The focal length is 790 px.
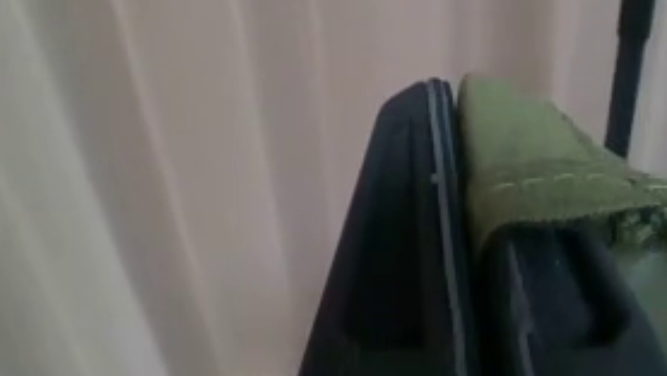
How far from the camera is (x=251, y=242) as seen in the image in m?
0.906

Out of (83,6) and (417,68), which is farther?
(417,68)

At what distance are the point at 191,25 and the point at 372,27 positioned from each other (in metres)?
0.190

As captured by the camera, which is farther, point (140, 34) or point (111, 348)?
point (111, 348)

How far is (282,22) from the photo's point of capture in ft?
2.516

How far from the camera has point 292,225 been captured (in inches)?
36.05

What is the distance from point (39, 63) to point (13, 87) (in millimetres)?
36

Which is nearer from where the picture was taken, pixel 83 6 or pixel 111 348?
pixel 83 6

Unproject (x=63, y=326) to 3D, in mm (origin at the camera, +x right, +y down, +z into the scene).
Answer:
(-294, 151, 887)

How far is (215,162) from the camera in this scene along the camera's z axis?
2.723 feet

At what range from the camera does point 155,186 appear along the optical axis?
828mm

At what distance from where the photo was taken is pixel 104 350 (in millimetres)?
917

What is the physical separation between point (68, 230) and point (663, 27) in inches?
30.10

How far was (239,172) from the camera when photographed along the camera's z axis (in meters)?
0.846

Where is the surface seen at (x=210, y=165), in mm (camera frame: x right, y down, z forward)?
(-127, -25, 831)

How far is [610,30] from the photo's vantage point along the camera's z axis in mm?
951

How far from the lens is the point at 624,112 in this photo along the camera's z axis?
63.5 centimetres

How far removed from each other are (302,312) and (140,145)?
0.319 metres

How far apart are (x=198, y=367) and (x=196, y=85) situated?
0.395 metres

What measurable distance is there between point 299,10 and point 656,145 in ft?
2.046

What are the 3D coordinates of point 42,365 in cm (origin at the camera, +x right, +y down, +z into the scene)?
(-32.3, 19.6, 90.4)
